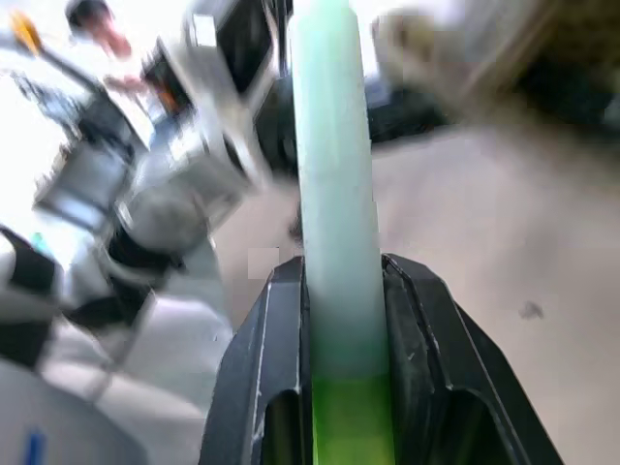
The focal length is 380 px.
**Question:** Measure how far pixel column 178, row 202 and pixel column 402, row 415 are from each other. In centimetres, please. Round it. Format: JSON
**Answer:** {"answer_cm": 19}

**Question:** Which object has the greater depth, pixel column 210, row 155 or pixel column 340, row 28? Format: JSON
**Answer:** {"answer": "pixel column 210, row 155"}

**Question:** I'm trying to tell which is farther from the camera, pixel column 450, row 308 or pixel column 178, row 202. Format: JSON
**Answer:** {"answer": "pixel column 178, row 202"}

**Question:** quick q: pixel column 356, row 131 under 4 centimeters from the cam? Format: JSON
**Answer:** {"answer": false}

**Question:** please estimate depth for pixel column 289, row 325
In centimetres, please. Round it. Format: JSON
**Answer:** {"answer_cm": 7}

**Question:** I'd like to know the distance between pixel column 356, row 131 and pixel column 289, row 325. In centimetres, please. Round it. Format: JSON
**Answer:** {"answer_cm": 4}

